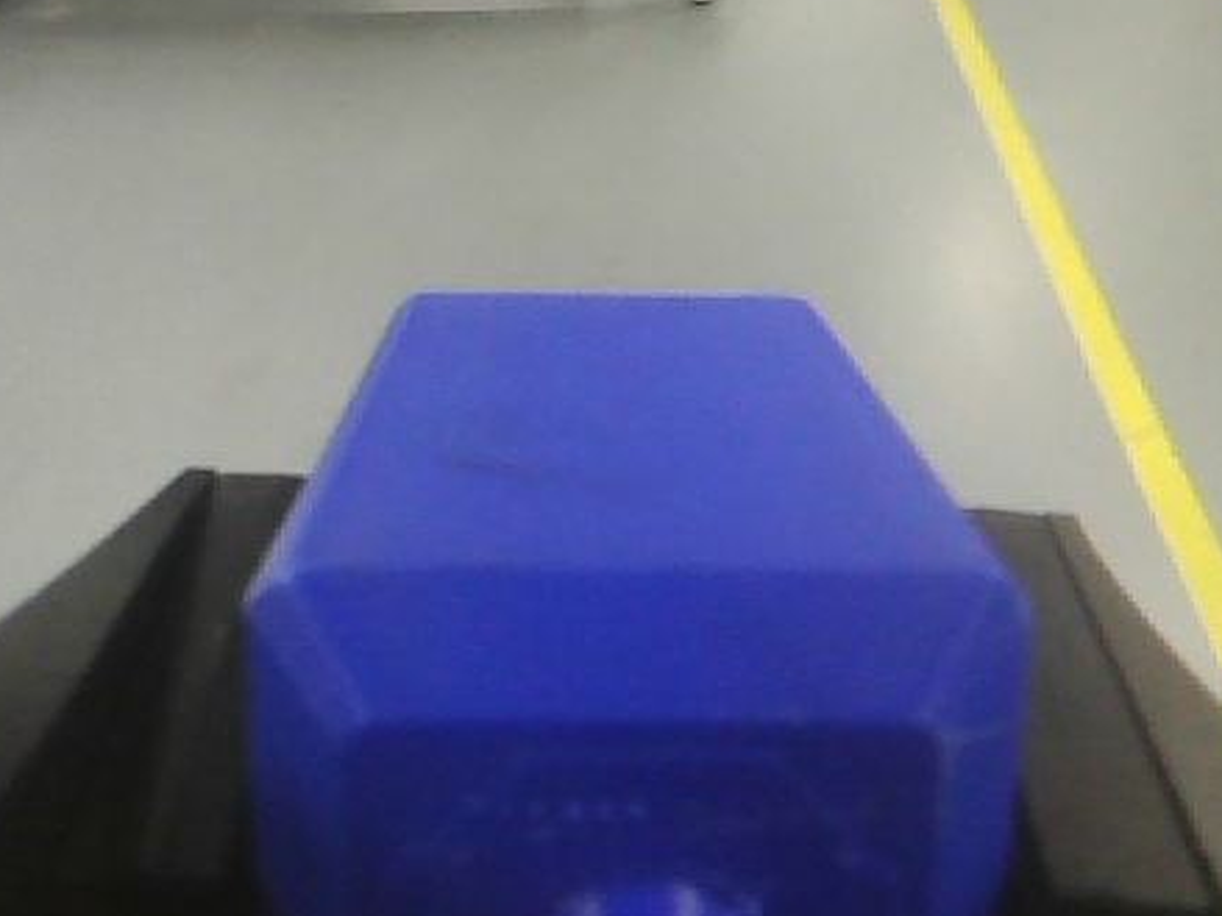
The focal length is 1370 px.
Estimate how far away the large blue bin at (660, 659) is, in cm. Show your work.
True size ≈ 4.3 cm
Edge pixels: (251, 659), (1025, 659)
Size in the image = 1025 - 251 = 774 px
Depth = focal length · true size / size in the image = 1370 · 4.3 / 774 = 7.6 cm
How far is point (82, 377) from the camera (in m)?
1.718
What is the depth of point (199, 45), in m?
2.491
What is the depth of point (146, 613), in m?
0.094
